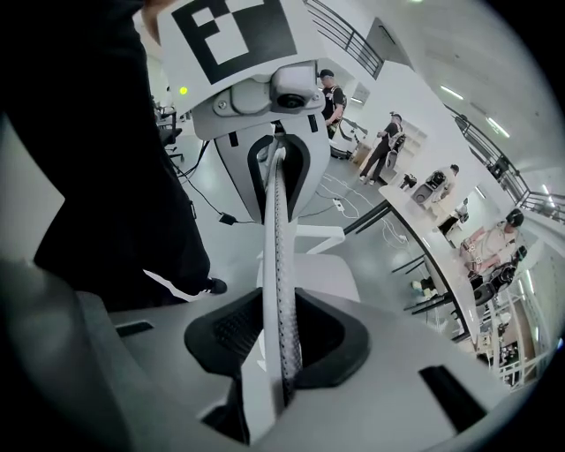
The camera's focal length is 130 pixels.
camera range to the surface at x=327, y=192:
196 cm.
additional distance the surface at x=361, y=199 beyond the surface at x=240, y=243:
109 cm.
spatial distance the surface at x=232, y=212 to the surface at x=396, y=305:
197 cm.
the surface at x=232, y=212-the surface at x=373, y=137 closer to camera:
The surface at x=232, y=212.
